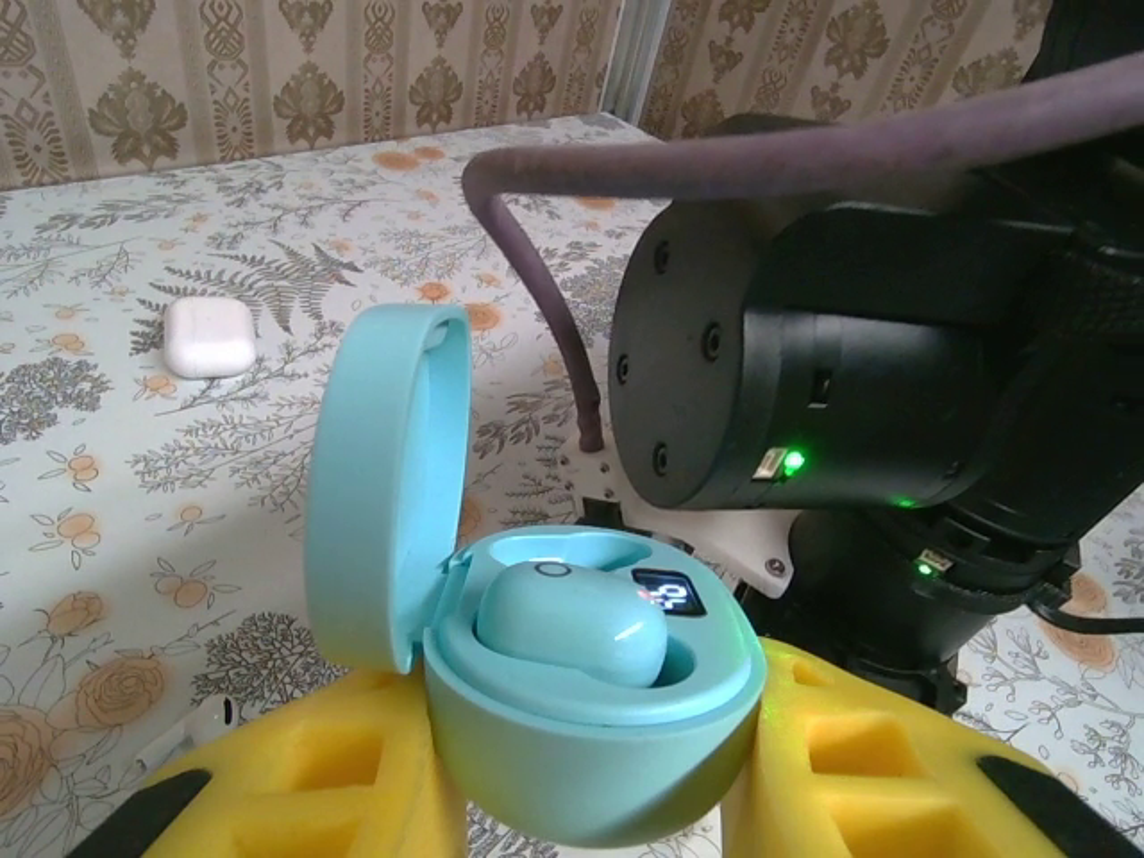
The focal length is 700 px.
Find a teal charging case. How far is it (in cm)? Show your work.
Position in the image: (585, 760)
Edge pixels: (322, 408), (707, 812)
Apparent size = sqrt((707 - 322)^2 + (812 - 408)^2) = 558 px
Real size ≈ 5.4 cm
Depth = focal length * real size / apparent size = 700 * 5.4 / 558 = 6.8 cm
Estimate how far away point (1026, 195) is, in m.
0.12
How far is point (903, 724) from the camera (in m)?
0.07
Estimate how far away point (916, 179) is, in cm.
11.1
